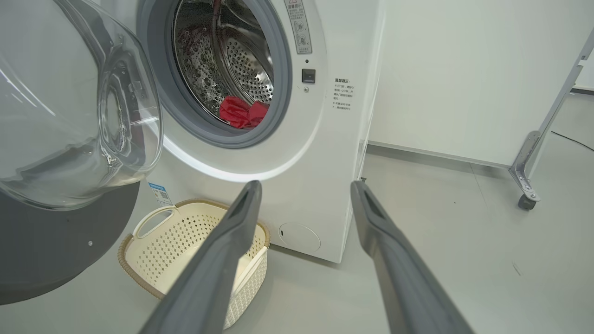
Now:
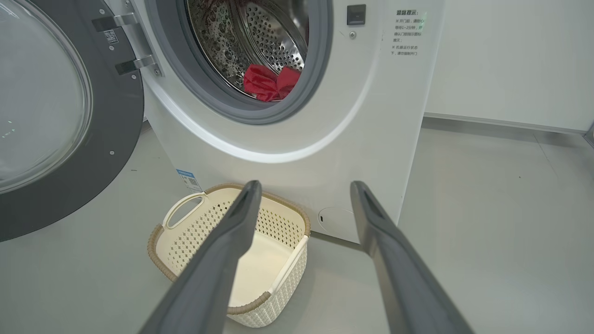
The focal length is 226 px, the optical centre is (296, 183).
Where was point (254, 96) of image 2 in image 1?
[228, 123]
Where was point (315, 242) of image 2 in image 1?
[274, 254]
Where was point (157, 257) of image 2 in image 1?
[127, 263]
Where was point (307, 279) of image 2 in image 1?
[267, 287]
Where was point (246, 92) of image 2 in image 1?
[221, 118]
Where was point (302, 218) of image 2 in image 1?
[263, 231]
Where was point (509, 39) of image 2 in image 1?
[447, 88]
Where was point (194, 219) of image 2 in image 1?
[163, 230]
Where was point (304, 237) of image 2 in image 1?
[264, 248]
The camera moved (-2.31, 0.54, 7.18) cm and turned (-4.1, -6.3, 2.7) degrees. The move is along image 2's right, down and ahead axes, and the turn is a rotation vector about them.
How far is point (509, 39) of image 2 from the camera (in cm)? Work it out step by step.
Same point in image 1: (447, 88)
Lens distortion: too large to triangulate
Estimated depth ≈ 62.7 cm
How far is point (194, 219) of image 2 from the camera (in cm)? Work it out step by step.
Same point in image 1: (163, 230)
Lens distortion: small
Without the rotation = (163, 230) rotated by (4.1, 6.3, -2.7) degrees = (198, 216)
Disparity in x = 198 - 194 = 4 px, too small to triangulate
Estimated depth ≈ 51.4 cm
